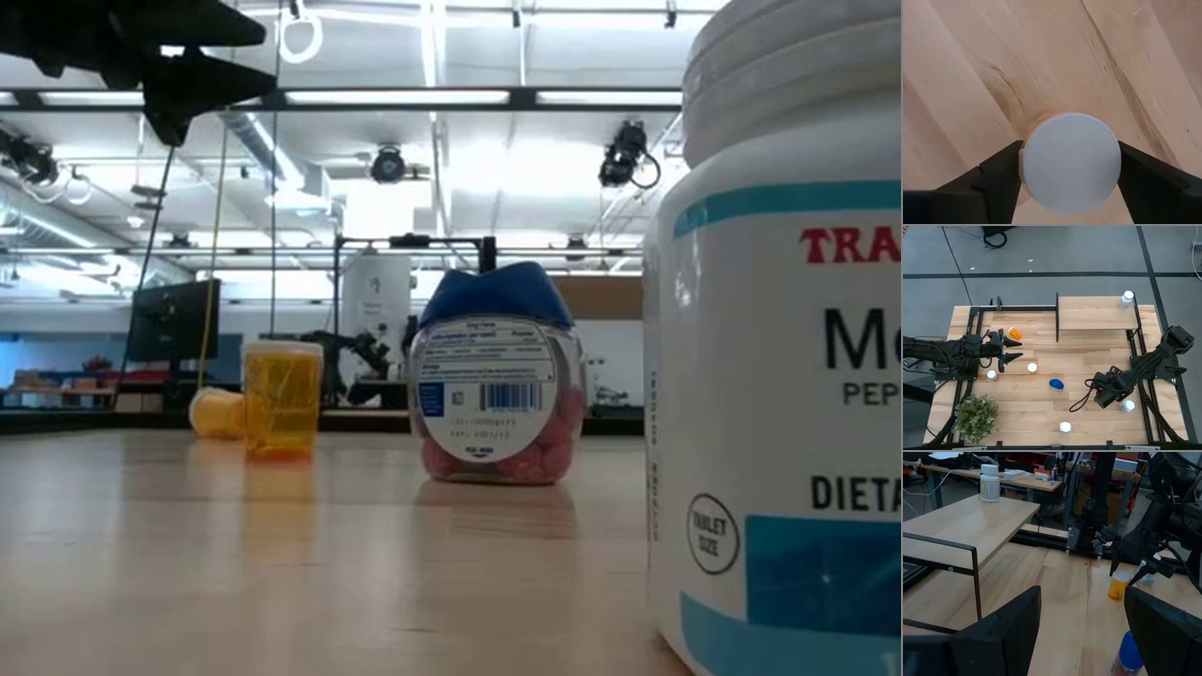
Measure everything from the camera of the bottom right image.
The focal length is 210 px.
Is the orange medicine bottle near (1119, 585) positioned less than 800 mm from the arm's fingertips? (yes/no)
yes
